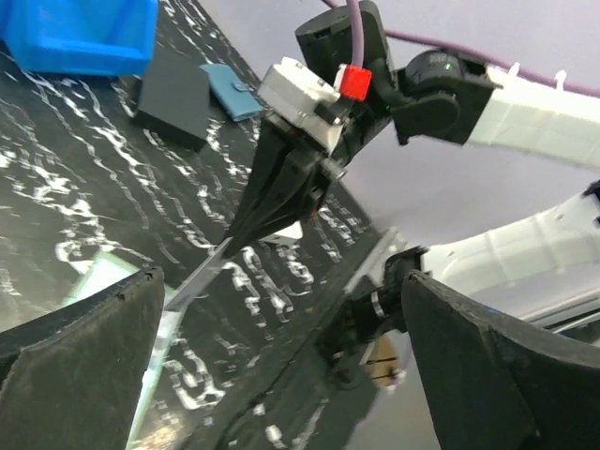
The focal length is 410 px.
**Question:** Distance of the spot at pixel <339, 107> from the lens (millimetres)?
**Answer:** roughly 270mm

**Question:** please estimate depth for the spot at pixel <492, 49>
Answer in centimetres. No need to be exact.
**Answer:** roughly 64cm

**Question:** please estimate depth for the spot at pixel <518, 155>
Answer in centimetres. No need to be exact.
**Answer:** roughly 68cm

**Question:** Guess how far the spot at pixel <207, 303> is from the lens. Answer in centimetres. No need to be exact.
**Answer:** roughly 45cm

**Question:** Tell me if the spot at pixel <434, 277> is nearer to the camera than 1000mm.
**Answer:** yes

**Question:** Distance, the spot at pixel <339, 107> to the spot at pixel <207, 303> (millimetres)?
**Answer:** roughly 281mm

